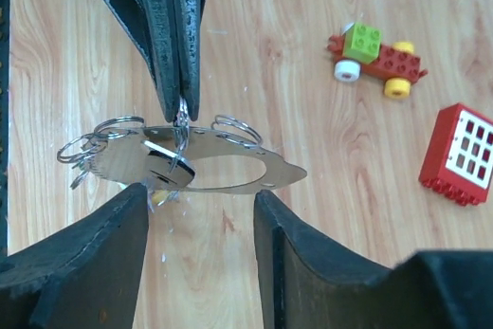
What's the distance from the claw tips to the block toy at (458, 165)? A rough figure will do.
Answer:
~395 mm
